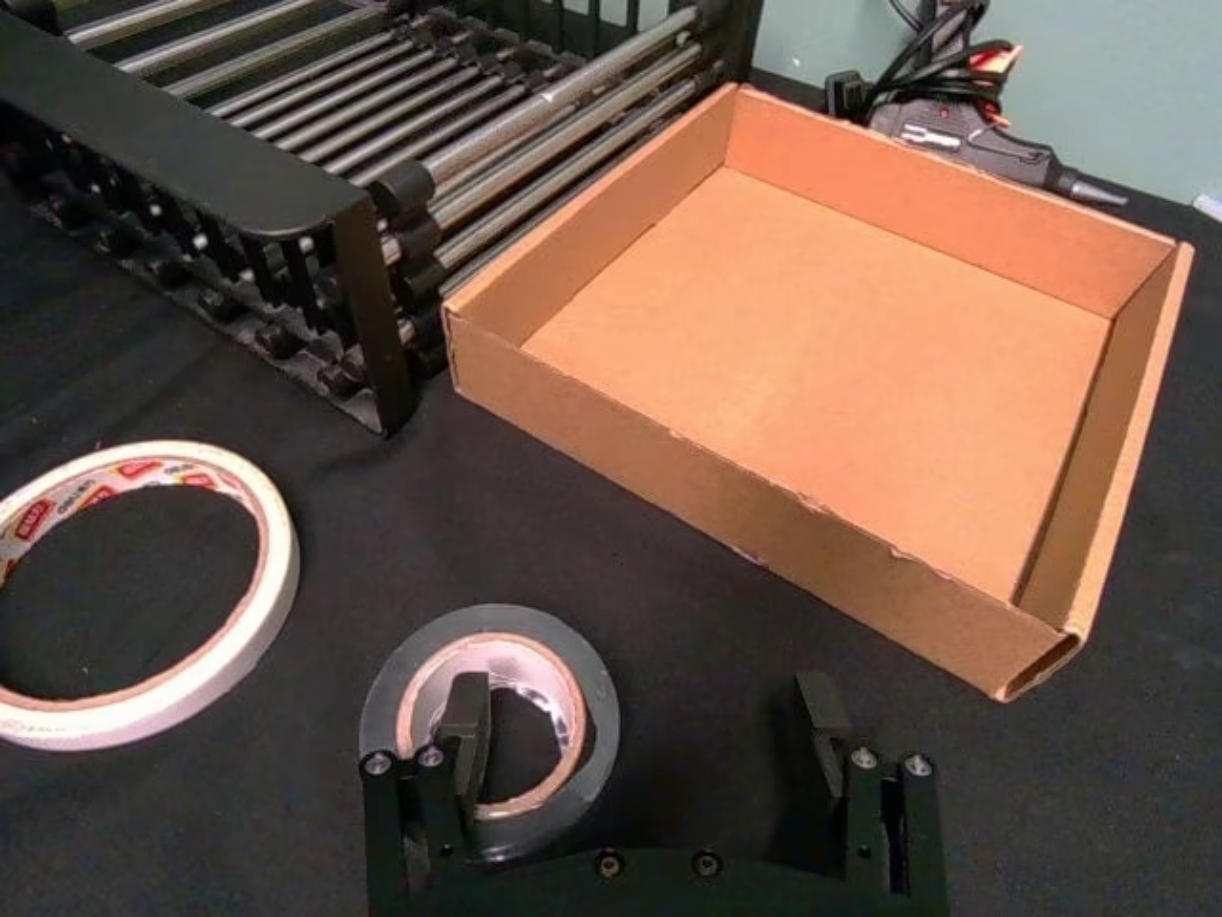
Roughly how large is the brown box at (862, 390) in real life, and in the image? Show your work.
Actual span: about 20.2 cm
Endpoints: (498, 261), (1131, 485)
Apparent span = sqrt((1131 - 498)^2 + (485 - 261)^2) = 671 px
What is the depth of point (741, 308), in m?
0.305
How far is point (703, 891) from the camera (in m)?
0.116
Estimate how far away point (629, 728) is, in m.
0.197
